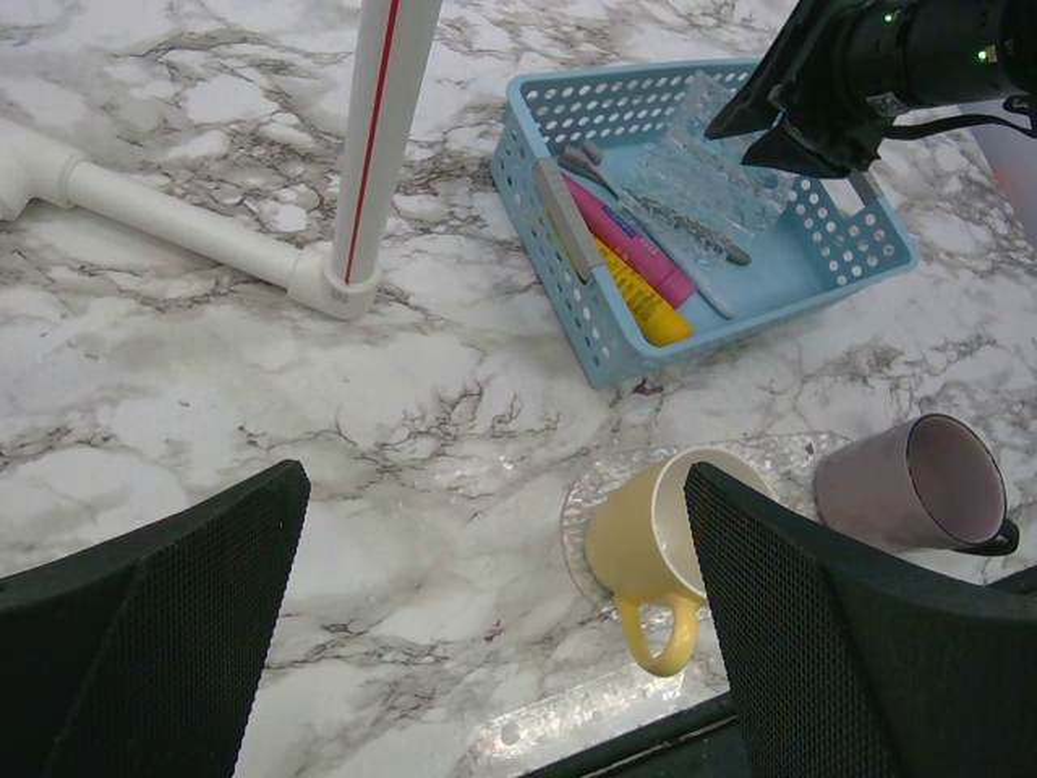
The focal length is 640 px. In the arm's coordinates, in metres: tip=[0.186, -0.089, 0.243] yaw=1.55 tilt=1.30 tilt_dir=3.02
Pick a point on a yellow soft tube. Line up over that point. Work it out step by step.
Yellow soft tube: at (657, 316)
Going straight down, the gripper lands at: (369, 587)
Offset right in the image: about 0.180 m
Offset up in the image: about 0.190 m
Image right, in the arm's axes = (cos(yaw), sin(yaw)) = (cos(1.55), sin(1.55)) = (0.021, 1.000)
Image up, in the arm's axes = (-sin(yaw), cos(yaw)) = (-1.000, 0.021)
Move = offset right * image right + offset up * image up = 0.180 * (0.021, 1.000) + 0.190 * (-1.000, 0.021) = (-0.186, 0.184) m
New position = tip + move = (0.186, -0.089) + (-0.186, 0.184) = (0.000, 0.095) m
Distance to move = sqrt((-0.186)^2 + 0.184^2) = 0.262 m
Lined up before the move (within 0.02 m)? 0.262 >= 0.02, so no
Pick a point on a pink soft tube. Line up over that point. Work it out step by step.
Pink soft tube: at (613, 230)
Going straight down, the gripper lands at: (369, 587)
Offset right in the image: about 0.149 m
Offset up in the image: about 0.255 m
Image right, in the arm's axes = (cos(yaw), sin(yaw)) = (cos(1.55), sin(1.55)) = (0.021, 1.000)
Image up, in the arm's axes = (-sin(yaw), cos(yaw)) = (-1.000, 0.021)
Move = offset right * image right + offset up * image up = 0.149 * (0.021, 1.000) + 0.255 * (-1.000, 0.021) = (-0.252, 0.154) m
New position = tip + move = (0.186, -0.089) + (-0.252, 0.154) = (-0.066, 0.065) m
Distance to move = sqrt((-0.252)^2 + 0.154^2) = 0.295 m
Lined up before the move (within 0.02 m)? 0.295 >= 0.02, so no
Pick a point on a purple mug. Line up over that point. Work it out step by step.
Purple mug: at (880, 501)
Going straight down, the gripper lands at: (369, 587)
Offset right in the image: about 0.324 m
Offset up in the image: about 0.061 m
Image right, in the arm's axes = (cos(yaw), sin(yaw)) = (cos(1.55), sin(1.55)) = (0.021, 1.000)
Image up, in the arm's axes = (-sin(yaw), cos(yaw)) = (-1.000, 0.021)
Move = offset right * image right + offset up * image up = 0.324 * (0.021, 1.000) + 0.061 * (-1.000, 0.021) = (-0.054, 0.325) m
New position = tip + move = (0.186, -0.089) + (-0.054, 0.325) = (0.132, 0.236) m
Distance to move = sqrt((-0.054)^2 + 0.325^2) = 0.329 m
Lined up before the move (within 0.02 m)? 0.329 >= 0.02, so no
